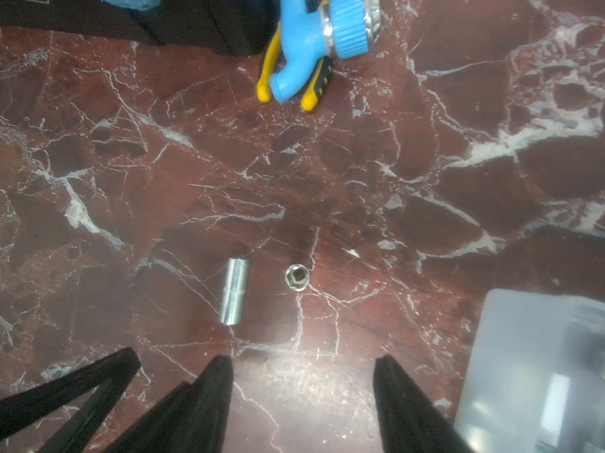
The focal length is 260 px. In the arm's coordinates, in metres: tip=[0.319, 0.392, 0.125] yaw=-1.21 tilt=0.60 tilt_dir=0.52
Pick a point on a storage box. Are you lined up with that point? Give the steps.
Storage box: at (513, 313)
Going straight down, the gripper lands at: (316, 309)
Gap right in the image ≈ 0.119 m
Gap up in the image ≈ 0.009 m
Image right, in the arm's axes = (cos(yaw), sin(yaw)) = (cos(-1.21), sin(-1.21)) = (0.353, -0.936)
Image up, in the arm's axes = (-sin(yaw), cos(yaw)) = (0.936, 0.353)
Move = gap right × image right + gap up × image up = 0.119 × (0.353, -0.936) + 0.009 × (0.936, 0.353) = (0.050, -0.108) m
Goal = tip + move = (0.319, 0.392) + (0.050, -0.108) = (0.369, 0.284) m
Distance to move = √(0.050² + (-0.108)²) = 0.119 m
Lined up (within 0.02 m)? 0.119 ≥ 0.02, so no
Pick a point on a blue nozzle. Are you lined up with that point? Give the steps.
Blue nozzle: at (310, 46)
Going straight down, the gripper lands at: (316, 309)
Gap right in the image ≈ -0.002 m
Gap up in the image ≈ 0.178 m
Image right, in the arm's axes = (cos(yaw), sin(yaw)) = (cos(-1.21), sin(-1.21)) = (0.353, -0.936)
Image up, in the arm's axes = (-sin(yaw), cos(yaw)) = (0.936, 0.353)
Move = gap right × image right + gap up × image up = -0.002 × (0.353, -0.936) + 0.178 × (0.936, 0.353) = (0.166, 0.065) m
Goal = tip + move = (0.319, 0.392) + (0.166, 0.065) = (0.485, 0.457) m
Distance to move = √(0.166² + 0.065²) = 0.178 m
Lined up (within 0.02 m)? 0.178 ≥ 0.02, so no
